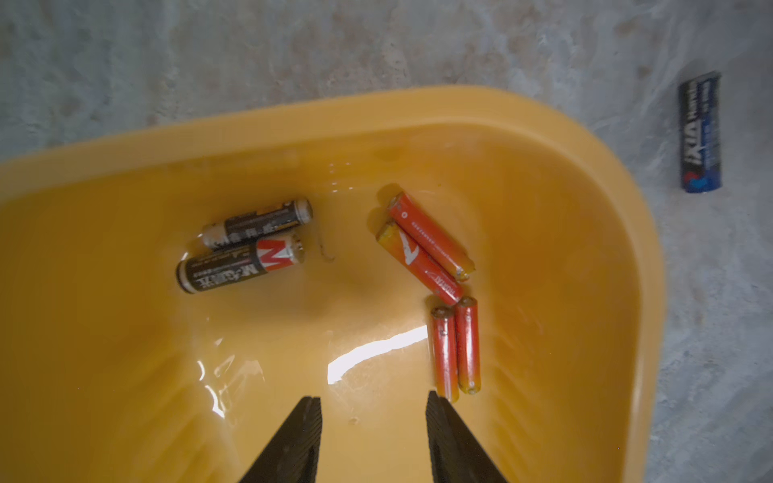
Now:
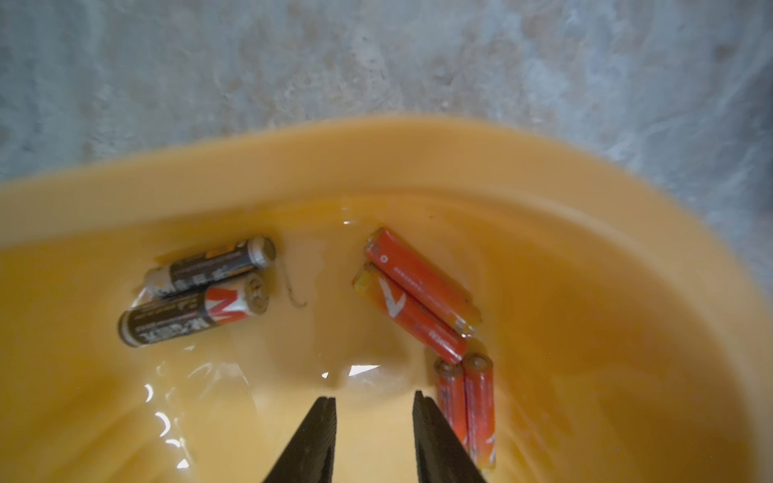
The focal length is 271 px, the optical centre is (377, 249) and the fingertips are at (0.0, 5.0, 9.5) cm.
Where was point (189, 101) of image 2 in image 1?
[246, 84]
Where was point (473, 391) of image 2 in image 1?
[462, 327]
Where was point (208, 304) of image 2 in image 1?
[259, 252]
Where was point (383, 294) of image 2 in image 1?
[402, 244]
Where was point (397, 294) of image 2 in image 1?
[412, 245]
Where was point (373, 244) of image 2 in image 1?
[396, 203]
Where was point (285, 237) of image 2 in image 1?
[319, 203]
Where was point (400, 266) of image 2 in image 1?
[416, 222]
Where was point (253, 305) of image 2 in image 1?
[297, 254]
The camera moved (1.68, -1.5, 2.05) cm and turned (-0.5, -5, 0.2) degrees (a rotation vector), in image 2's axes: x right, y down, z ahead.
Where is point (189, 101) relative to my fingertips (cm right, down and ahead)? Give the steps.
In image 1: (246, 84)
Lens distortion: small
With the camera's turn undone = (246, 84) rotated by (0.5, 5, -0.2) degrees = (273, 87)
Disparity in x = 273 − 189 = 84 px
Pixels from centre = 273 − 377 = -104 px
Depth = (focal length × move right − pixels from centre × move ahead) / disparity = (271 × 1.68 − (-104) × 2.05) / 84 = (455.28 − (-213.2)) / 84 = 668.48 / 84 = 8.0 cm
Right of the camera ≈ -5.5 cm
Down from the camera ≈ -4.1 cm
Offset = (right, down, depth) − fingertips = (-5.5, -4.1, 8.0) − (0.0, 5.0, 9.5) = (-5.5, -9.1, -1.5) cm
Is that point where the fingertips would close? no
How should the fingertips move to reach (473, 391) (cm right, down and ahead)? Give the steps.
In image 1: (462, 327)
Lens distortion: small
With the camera's turn undone = (462, 327) rotated by (0.5, 5, -0.2) degrees = (489, 327)
Disparity in y = 327 − 391 = -64 px
Pixels from centre = 327 − 249 = 78 px
Depth = (focal length × move down − pixels from centre × move ahead) / disparity = (271 × (-1.5) − 78 × 2.05) / (-64) = (-406.5 − 159.9) / (-64) = -566.4 / (-64) = 8.8 cm
Right of the camera ≈ 3.1 cm
Down from the camera ≈ 4.3 cm
Offset = (right, down, depth) − fingertips = (3.1, 4.3, 8.8) − (0.0, 5.0, 9.5) = (3.1, -0.7, -0.7) cm
Is that point where the fingertips would close? maybe
